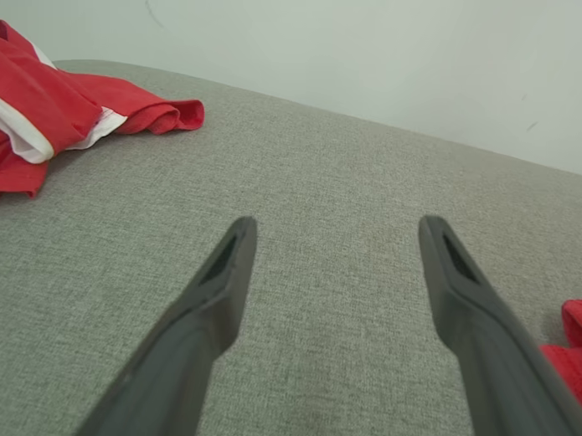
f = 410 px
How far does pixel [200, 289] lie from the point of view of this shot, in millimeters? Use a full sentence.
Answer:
Seen from the camera, pixel [200, 289] lies at a depth of 87mm.
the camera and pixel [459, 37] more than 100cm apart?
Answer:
no
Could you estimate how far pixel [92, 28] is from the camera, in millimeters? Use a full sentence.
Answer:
The z-distance from the camera to pixel [92, 28] is 558mm.
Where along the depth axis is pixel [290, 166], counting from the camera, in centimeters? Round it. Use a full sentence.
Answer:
In this image, the depth of pixel [290, 166] is roughly 29cm.
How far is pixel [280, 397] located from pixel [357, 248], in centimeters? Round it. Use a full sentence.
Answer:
Going straight from pixel [280, 397] to pixel [357, 248] covers 9cm.
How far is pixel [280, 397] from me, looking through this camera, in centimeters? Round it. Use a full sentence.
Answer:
Pixel [280, 397] appears at a camera distance of 17cm.
